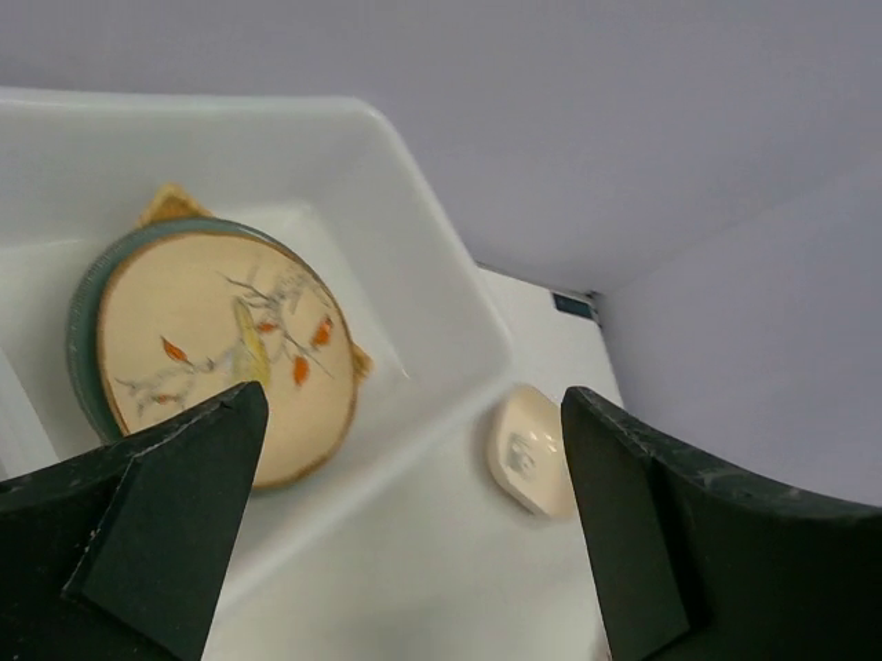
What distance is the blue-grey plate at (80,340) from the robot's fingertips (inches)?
10.4 inches

